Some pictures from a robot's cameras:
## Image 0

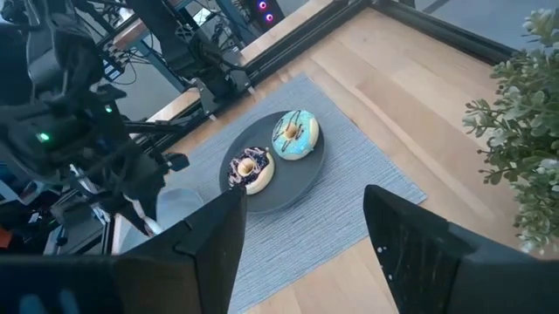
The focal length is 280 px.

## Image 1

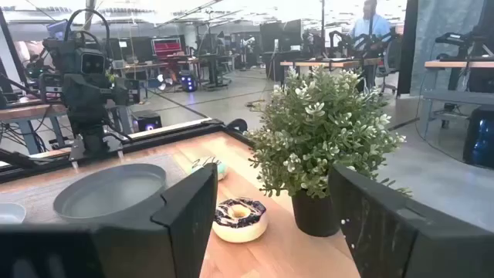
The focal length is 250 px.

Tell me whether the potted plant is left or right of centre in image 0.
right

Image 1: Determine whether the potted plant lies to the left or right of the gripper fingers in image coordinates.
right

